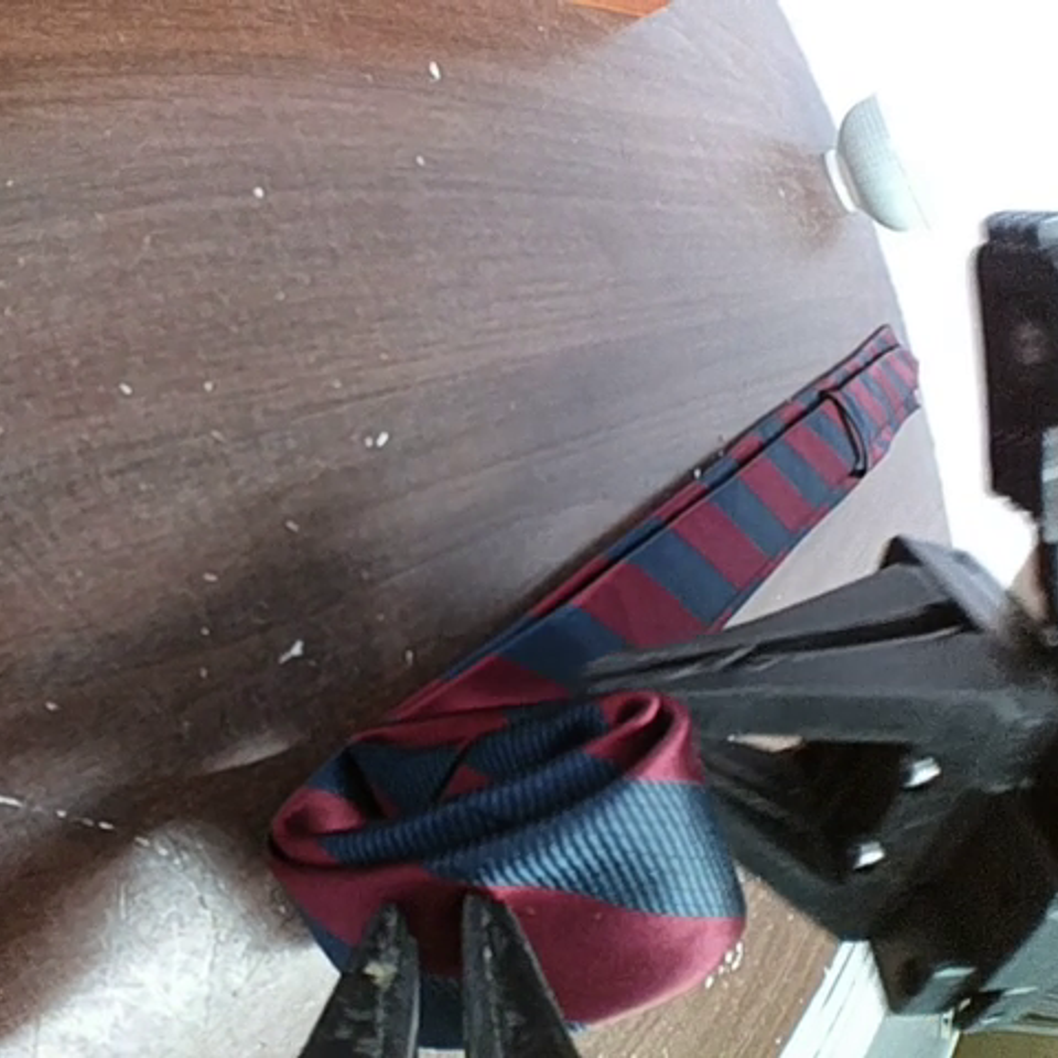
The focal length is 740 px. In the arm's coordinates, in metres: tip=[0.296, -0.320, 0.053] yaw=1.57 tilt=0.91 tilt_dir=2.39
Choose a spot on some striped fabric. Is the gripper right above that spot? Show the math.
Striped fabric: at (534, 794)
Spot straight below the gripper: (442, 929)
Gap right in the picture ≈ 0.008 m
Gap up in the picture ≈ 0.020 m
Picture right, in the arm's axes = (cos(yaw), sin(yaw)) = (cos(1.57), sin(1.57)) = (0.001, 1.000)
Picture up, in the arm's axes = (-sin(yaw), cos(yaw)) = (-1.000, 0.001)
Move = gap right · picture right + gap up · picture up = 0.008 · (0.001, 1.000) + 0.020 · (-1.000, 0.001) = (-0.020, 0.008) m
Target = tip + move = (0.296, -0.320) + (-0.020, 0.008) = (0.276, -0.312) m
Length of the move = √((-0.020)² + 0.008²) = 0.022 m
Lined up (within 0.02 m)? 0.022 ≥ 0.02, so no
